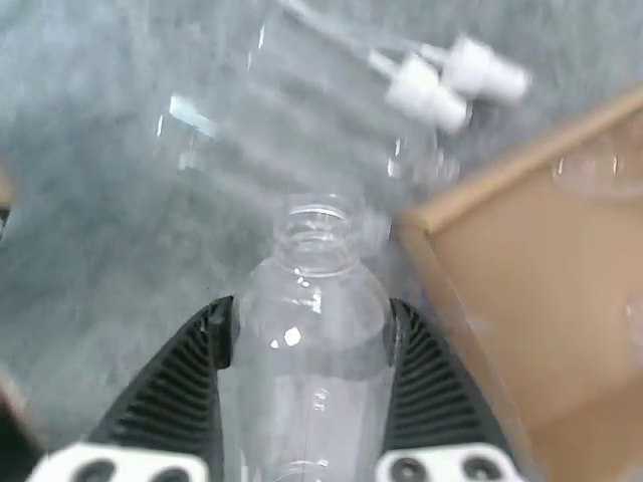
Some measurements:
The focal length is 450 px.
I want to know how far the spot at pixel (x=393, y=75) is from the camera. 24 centimeters from the camera.
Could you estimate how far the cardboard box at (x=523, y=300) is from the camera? Roughly 25 centimeters from the viewpoint.
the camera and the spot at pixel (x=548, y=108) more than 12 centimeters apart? yes
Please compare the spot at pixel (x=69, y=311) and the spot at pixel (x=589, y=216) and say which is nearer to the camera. Should be the spot at pixel (x=69, y=311).
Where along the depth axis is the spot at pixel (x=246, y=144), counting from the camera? Roughly 23 centimeters from the viewpoint.
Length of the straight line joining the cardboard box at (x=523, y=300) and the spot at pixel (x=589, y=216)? Around 6 centimeters, point to point.
